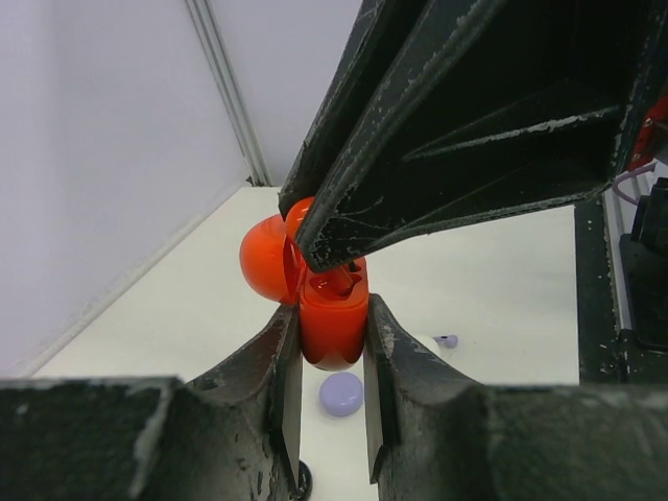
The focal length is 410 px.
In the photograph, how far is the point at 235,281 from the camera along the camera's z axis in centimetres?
67.2

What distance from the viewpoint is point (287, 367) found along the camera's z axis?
8.9 cm

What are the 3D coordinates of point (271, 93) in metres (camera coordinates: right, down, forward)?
(-0.147, -0.336, 0.874)

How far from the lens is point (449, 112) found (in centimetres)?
8.6

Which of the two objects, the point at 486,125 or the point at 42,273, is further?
the point at 42,273

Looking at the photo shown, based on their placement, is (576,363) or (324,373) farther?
(324,373)

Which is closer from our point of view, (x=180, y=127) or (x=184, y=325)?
(x=184, y=325)

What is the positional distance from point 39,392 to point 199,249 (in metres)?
0.78

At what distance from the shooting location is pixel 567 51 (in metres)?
0.09

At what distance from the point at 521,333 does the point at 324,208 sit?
1.457ft

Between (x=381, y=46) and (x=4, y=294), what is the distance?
0.67 metres

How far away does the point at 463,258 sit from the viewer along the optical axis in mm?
599

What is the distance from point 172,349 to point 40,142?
0.36m

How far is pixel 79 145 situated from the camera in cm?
63.4

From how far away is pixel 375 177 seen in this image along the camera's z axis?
0.300 ft

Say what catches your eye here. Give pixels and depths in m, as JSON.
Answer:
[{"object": "red charging case", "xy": [334, 336], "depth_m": 0.112}, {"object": "lavender round case", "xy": [341, 395], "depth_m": 0.433}, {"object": "lavender earbud", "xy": [445, 340], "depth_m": 0.474}]

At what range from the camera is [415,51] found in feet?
0.25

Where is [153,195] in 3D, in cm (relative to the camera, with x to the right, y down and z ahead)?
(-35.2, -10.2, 76.5)
